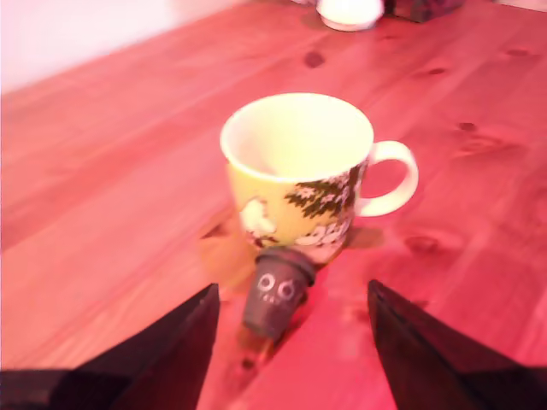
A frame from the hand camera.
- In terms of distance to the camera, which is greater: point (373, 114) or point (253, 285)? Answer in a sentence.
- Of point (373, 114) and point (253, 285), the one farther from the camera is point (373, 114).
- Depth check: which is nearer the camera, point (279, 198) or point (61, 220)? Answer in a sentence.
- Between point (279, 198) and point (61, 220), the one that comes first in depth is point (279, 198).
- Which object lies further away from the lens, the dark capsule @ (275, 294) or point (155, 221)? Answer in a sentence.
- Of the dark capsule @ (275, 294) and point (155, 221), the one with the larger depth is point (155, 221).
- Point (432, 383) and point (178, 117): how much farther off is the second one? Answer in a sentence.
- The offset in depth of point (178, 117) relative to point (432, 383) is 302 mm.
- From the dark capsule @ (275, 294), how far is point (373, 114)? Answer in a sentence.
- A straight line from the dark capsule @ (275, 294) to point (373, 114) would be 232 mm long.
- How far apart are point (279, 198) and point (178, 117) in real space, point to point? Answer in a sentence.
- Point (279, 198) and point (178, 117) sit about 230 mm from each other.
